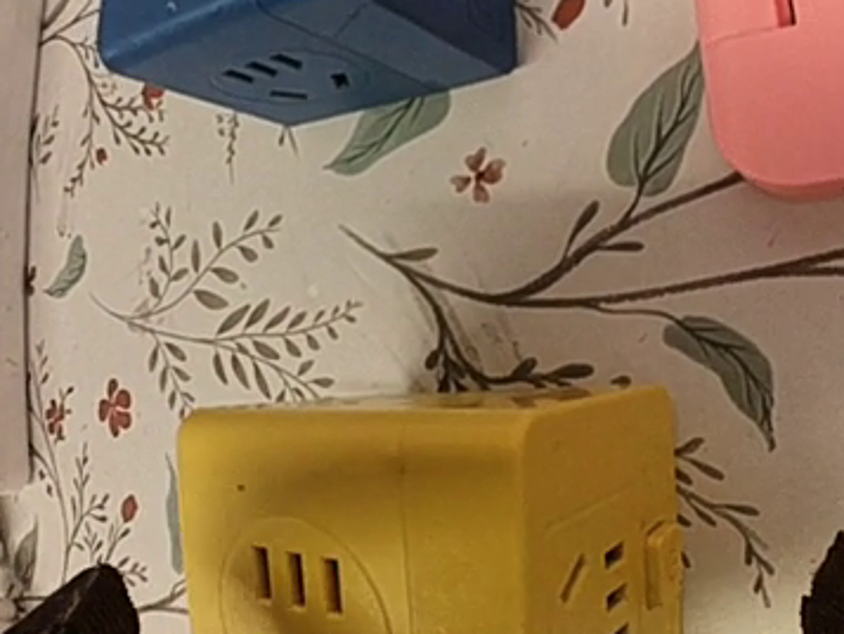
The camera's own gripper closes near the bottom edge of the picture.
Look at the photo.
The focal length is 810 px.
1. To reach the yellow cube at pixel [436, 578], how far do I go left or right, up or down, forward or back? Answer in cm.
Left by 0.5 cm, up by 1.1 cm and back by 0.2 cm.
